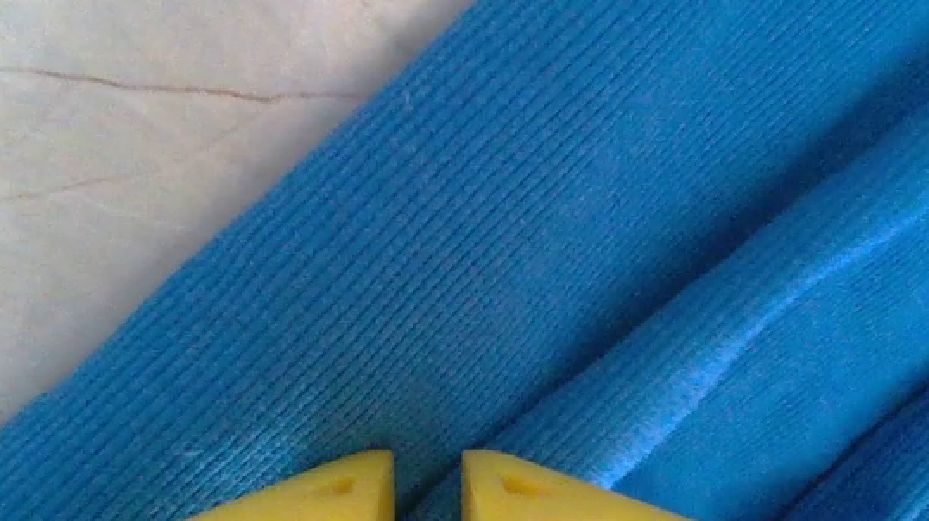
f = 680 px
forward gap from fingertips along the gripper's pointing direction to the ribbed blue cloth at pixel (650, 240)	2 centimetres.
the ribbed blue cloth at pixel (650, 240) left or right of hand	Right.
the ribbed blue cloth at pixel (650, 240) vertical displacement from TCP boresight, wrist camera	Up: 3 centimetres.
